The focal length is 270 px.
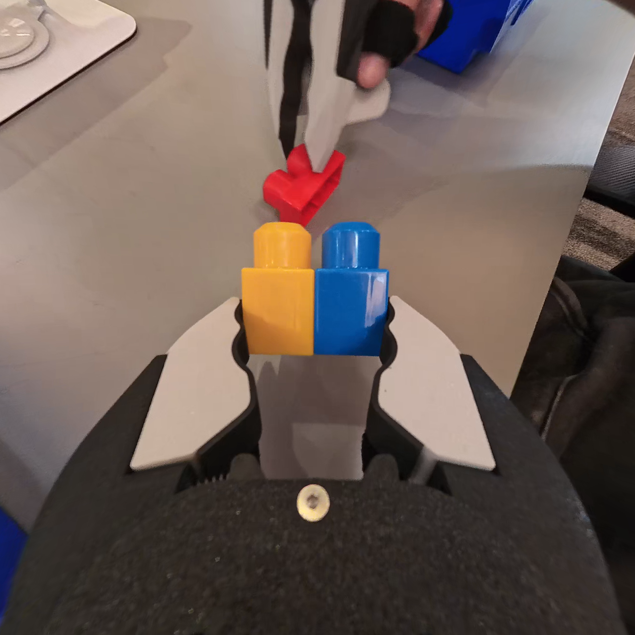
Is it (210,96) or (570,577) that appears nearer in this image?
(570,577)

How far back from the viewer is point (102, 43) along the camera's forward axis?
0.929ft

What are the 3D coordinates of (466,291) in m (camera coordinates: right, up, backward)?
(0.115, 0.020, -0.206)

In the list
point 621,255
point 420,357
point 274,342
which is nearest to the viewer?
point 420,357

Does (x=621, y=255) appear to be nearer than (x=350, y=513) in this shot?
No

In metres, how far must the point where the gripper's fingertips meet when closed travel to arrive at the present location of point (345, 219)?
0.112

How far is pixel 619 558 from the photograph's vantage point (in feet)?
0.542

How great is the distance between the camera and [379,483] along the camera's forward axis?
0.052 meters

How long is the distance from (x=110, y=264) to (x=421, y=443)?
24.2cm

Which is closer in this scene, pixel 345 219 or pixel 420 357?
pixel 420 357

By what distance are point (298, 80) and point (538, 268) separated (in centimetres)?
23.1

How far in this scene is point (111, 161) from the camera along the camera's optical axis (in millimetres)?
237

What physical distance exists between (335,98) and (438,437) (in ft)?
0.603

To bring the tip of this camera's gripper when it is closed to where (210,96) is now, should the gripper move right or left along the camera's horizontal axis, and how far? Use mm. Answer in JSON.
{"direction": "left", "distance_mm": 107}

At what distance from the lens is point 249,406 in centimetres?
7.1

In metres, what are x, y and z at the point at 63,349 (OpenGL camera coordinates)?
(-0.174, -0.022, -0.182)

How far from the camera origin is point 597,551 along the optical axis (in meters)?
0.047

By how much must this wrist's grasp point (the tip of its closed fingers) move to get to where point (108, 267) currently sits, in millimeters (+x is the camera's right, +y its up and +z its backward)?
(-158, 29, -60)

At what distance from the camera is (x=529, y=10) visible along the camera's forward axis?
13.13 inches

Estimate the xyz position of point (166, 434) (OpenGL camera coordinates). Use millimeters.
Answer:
(-37, -28, -65)

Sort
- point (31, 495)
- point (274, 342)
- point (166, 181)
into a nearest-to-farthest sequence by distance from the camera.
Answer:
point (274, 342) < point (31, 495) < point (166, 181)

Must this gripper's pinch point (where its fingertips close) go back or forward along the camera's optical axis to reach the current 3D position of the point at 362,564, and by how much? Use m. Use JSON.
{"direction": "back", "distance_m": 0.101}

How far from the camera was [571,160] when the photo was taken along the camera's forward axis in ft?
0.830

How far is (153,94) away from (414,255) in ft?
0.989

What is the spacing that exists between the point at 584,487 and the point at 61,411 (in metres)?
0.361

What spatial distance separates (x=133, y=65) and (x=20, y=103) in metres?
0.111

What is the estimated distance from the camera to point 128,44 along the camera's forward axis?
0.290 m
